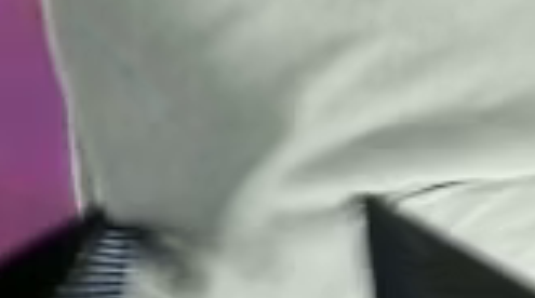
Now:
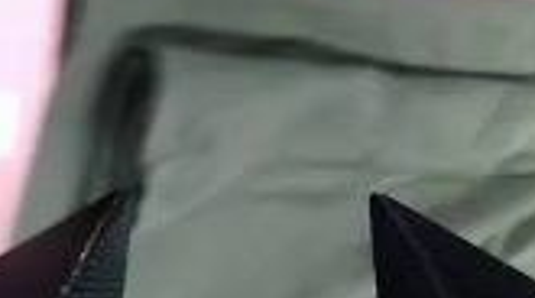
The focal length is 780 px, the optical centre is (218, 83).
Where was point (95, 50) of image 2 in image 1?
moved
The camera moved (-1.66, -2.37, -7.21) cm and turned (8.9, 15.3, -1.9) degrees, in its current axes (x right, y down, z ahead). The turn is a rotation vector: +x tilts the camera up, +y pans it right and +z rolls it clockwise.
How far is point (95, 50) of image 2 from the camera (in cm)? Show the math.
Same point in image 1: it moved, so can't triangulate
Estimated depth: about 21.2 cm
